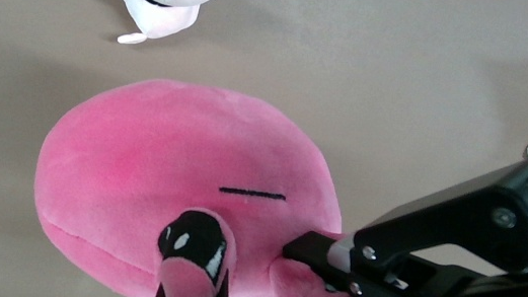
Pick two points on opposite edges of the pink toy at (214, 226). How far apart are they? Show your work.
True size: about 12.3 cm
Edge pixels: (96, 278), (330, 177)
Size in pixels = sqrt((330 - 96)^2 + (278 - 177)^2) = 255 px
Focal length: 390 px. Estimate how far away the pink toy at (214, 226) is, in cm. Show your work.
Distance = focal length * true size / size in pixels = 390 * 12.3 / 255 = 18.8 cm
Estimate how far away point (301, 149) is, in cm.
19.3
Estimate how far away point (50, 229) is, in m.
0.187
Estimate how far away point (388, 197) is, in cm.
65.6
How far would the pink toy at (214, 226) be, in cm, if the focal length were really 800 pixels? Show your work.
Distance = focal length * true size / size in pixels = 800 * 12.3 / 255 = 38.6 cm
